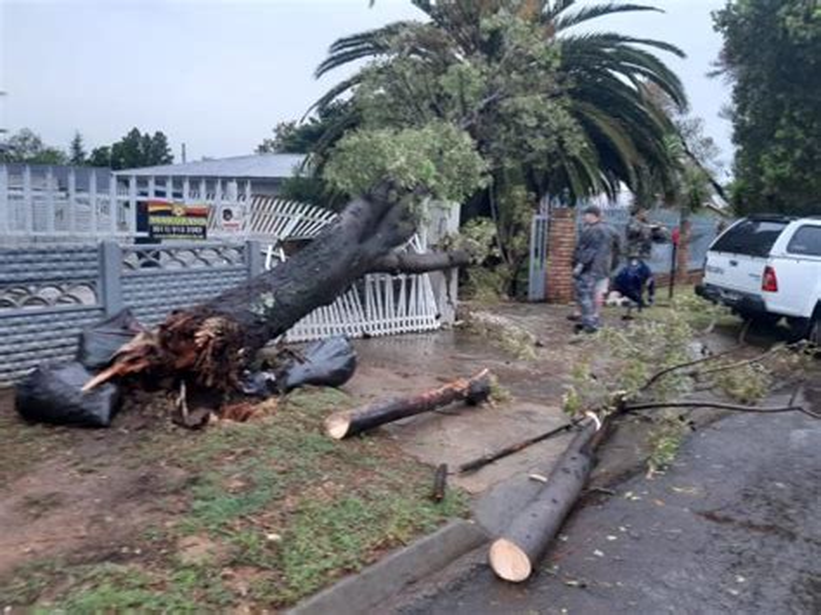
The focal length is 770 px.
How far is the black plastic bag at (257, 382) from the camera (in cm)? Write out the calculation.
Endpoints: (240, 384), (277, 384)
Actual size ≈ 28.1 cm
Size in pixels = 277 − 240 = 37 px
Distance from the camera = focal length × actual size ÷ size in pixels = 770 × 28.1 ÷ 37 = 584.8 cm
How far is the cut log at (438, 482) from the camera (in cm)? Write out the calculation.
Endpoints: (443, 463), (436, 502)
Actual size ≈ 23.5 cm
Size in pixels = √((443 − 436)² + (502 − 463)²) = 40 px
Distance from the camera = focal length × actual size ÷ size in pixels = 770 × 23.5 ÷ 40 = 452.4 cm
